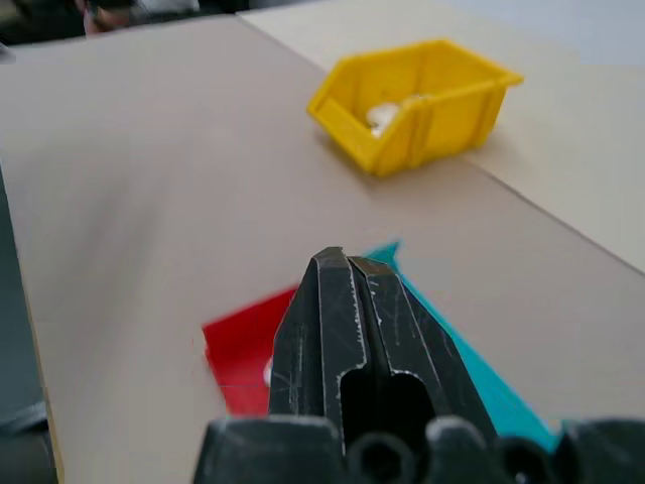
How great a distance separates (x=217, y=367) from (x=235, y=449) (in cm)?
20.4

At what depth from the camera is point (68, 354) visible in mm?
245

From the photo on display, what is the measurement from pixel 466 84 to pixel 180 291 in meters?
0.351

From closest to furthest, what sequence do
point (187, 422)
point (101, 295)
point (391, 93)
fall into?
point (187, 422) → point (101, 295) → point (391, 93)

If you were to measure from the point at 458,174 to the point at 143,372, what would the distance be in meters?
0.314

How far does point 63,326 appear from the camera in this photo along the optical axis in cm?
25.9

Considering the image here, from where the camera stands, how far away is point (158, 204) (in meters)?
0.349

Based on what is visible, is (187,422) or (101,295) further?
(101,295)

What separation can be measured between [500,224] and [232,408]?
25.5cm

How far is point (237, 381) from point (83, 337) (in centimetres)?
10.8

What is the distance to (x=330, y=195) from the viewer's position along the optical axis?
359 mm

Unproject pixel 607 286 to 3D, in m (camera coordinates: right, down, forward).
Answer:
(0.211, 0.034, 0.290)

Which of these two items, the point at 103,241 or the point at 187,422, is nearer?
the point at 187,422

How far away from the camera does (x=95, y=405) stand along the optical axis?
0.224m

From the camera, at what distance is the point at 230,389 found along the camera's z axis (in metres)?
0.228

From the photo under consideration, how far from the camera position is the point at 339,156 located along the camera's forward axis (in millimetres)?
404

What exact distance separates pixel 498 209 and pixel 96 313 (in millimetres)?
328

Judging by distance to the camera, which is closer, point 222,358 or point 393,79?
point 222,358

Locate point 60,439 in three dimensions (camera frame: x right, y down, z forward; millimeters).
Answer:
(-138, 106, 211)

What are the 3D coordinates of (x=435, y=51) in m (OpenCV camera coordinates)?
(0.129, -0.208, 0.439)

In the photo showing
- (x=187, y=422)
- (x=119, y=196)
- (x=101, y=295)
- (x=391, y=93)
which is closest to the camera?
(x=187, y=422)

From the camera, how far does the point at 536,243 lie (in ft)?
1.055

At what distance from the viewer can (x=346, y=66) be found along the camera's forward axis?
0.403 meters
